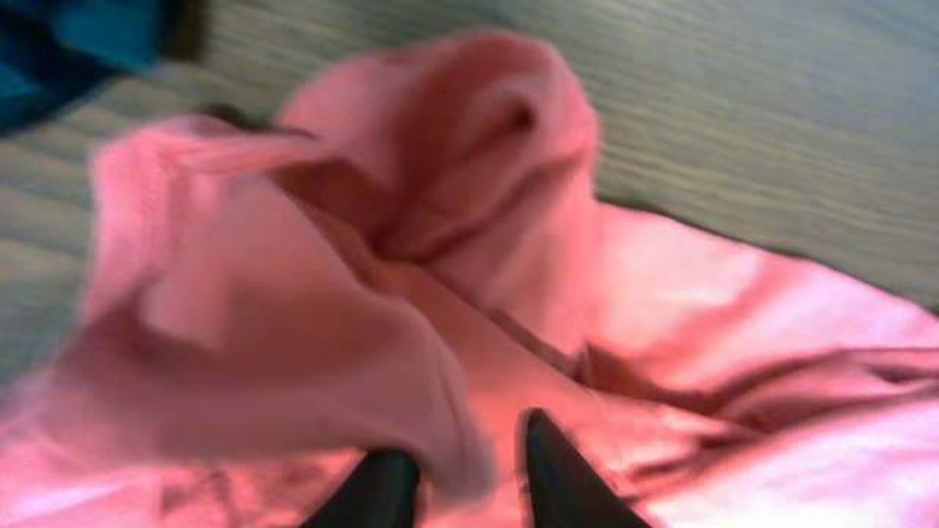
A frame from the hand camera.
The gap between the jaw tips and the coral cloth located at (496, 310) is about 59 millimeters.
